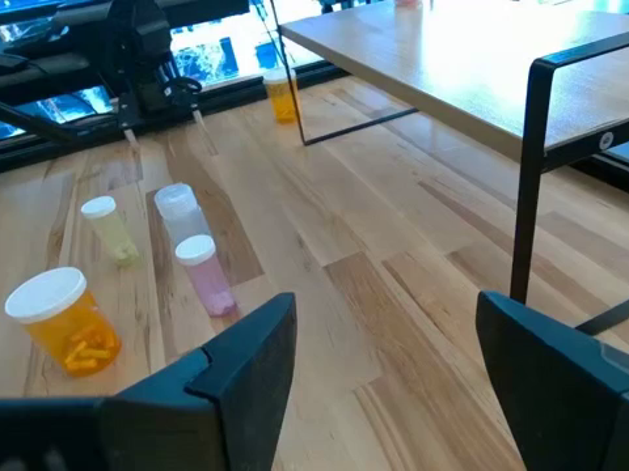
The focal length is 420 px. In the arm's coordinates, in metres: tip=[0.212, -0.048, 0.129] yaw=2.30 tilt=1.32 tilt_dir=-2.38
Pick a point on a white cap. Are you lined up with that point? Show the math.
White cap: at (51, 289)
Going straight down, the gripper lands: below the image
Gap right in the image ≈ -0.215 m
Gap up in the image ≈ 0.122 m
Image right, in the arm's axes = (cos(yaw), sin(yaw)) = (cos(2.30), sin(2.30)) = (-0.666, 0.746)
Image up, in the arm's axes = (-sin(yaw), cos(yaw)) = (-0.746, -0.666)
Move = gap right × image right + gap up × image up = -0.215 × (-0.666, 0.746) + 0.122 × (-0.746, -0.666) = (0.052, -0.242) m
Goal = tip + move = (0.212, -0.048) + (0.052, -0.242) = (0.264, -0.290) m
Distance to move = √(0.052² + (-0.242)²) = 0.248 m
Lined up (within 0.02 m)? 0.248 ≥ 0.02, so no
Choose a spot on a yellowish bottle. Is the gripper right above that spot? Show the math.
Yellowish bottle: at (98, 211)
Going straight down, the gripper lands: below the image
Gap right in the image ≈ -0.242 m
Gap up in the image ≈ 0.231 m
Image right, in the arm's axes = (cos(yaw), sin(yaw)) = (cos(2.30), sin(2.30)) = (-0.666, 0.746)
Image up, in the arm's axes = (-sin(yaw), cos(yaw)) = (-0.746, -0.666)
Move = gap right × image right + gap up × image up = -0.242 × (-0.666, 0.746) + 0.231 × (-0.746, -0.666) = (-0.011, -0.334) m
Goal = tip + move = (0.212, -0.048) + (-0.011, -0.334) = (0.201, -0.382) m
Distance to move = √((-0.011)² + (-0.334)²) = 0.334 m
Lined up (within 0.02 m)? 0.334 ≥ 0.02, so no
